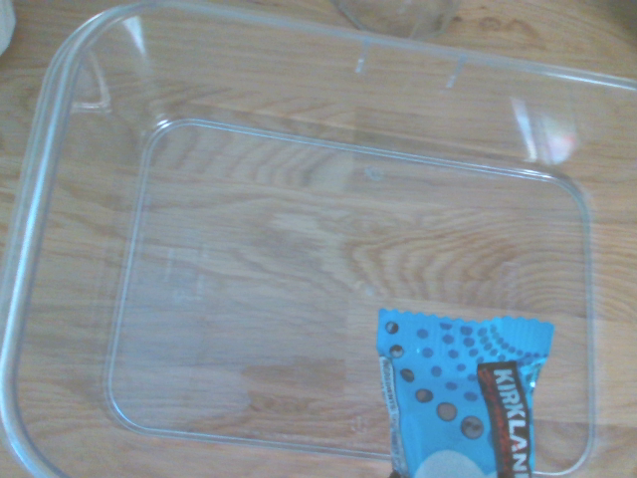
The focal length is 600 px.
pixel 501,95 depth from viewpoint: 13.0 in
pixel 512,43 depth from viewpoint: 13.5 in
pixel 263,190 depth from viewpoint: 11.9 in
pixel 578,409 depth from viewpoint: 11.7 in
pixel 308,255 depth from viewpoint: 11.7 in
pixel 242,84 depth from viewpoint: 12.5 in
